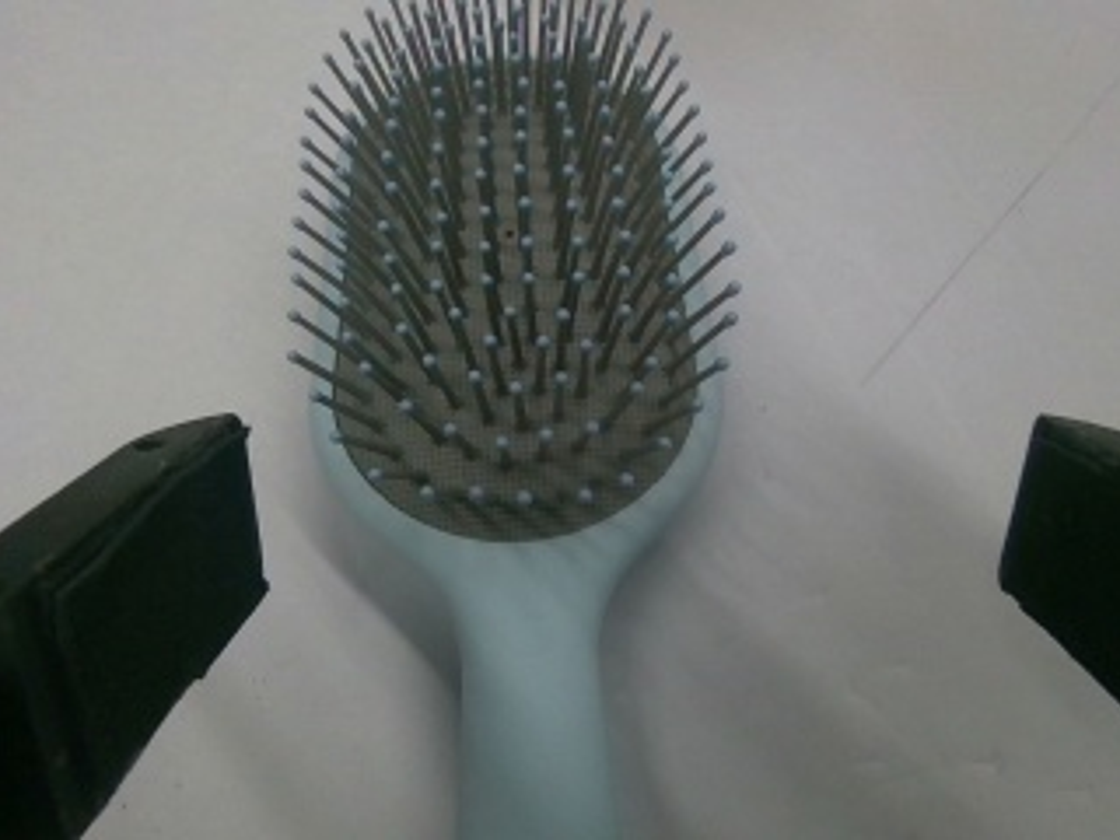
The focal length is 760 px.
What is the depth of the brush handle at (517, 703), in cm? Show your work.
Actual size ≈ 1.9 cm
Endpoints: (465, 705), (601, 702)
Apparent size = √((601 − 465)² + (705 − 702)²) = 136 px
Distance = focal length × actual size ÷ apparent size = 760 × 1.9 ÷ 136 = 10.6 cm
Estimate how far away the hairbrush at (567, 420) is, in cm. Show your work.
Actual size ≈ 6.7 cm
Endpoints: (313, 420), (719, 420)
Apparent size = 719 − 313 = 406 px
Distance = focal length × actual size ÷ apparent size = 760 × 6.7 ÷ 406 = 12.5 cm
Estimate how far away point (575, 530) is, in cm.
11.5
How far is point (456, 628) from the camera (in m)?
0.112
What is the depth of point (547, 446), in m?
0.118
